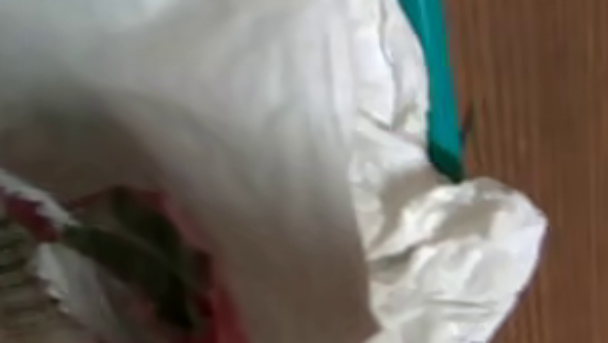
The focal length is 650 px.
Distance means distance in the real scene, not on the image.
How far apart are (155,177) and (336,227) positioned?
3.1cm

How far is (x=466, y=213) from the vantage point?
0.391ft

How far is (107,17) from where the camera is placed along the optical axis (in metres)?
0.091

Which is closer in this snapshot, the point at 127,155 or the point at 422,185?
the point at 127,155

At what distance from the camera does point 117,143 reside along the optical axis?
95 mm

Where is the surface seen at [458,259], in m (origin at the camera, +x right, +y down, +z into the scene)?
(0.027, 0.016, 0.121)

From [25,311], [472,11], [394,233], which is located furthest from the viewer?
[472,11]

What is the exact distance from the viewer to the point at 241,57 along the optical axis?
9.6cm

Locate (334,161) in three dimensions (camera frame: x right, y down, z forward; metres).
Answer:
(0.004, -0.002, 0.104)

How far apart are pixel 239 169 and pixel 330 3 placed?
2.8 centimetres

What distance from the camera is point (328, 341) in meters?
0.116

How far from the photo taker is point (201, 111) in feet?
0.313

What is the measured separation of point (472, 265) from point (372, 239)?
19 mm

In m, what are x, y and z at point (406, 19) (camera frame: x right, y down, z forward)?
(0.019, -0.029, 0.123)

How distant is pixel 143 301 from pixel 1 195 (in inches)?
0.99

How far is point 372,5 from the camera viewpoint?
11.1 centimetres

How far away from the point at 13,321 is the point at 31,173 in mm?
22

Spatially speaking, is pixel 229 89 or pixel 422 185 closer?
pixel 229 89

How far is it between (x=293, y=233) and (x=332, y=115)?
2.0cm

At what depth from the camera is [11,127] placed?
0.092 m

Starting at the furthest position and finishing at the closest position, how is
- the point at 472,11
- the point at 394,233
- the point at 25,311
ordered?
1. the point at 472,11
2. the point at 394,233
3. the point at 25,311

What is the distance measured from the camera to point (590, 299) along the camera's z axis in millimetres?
210
